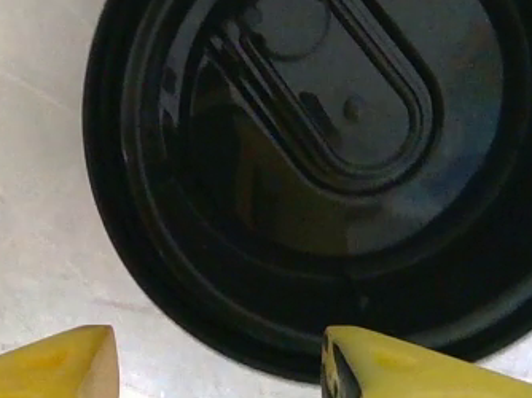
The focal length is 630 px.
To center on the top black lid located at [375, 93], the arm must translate right.
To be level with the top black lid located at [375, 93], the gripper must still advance 4.4cm.
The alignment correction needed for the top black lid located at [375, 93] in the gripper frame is 3.0cm to the right and 2.4cm up.
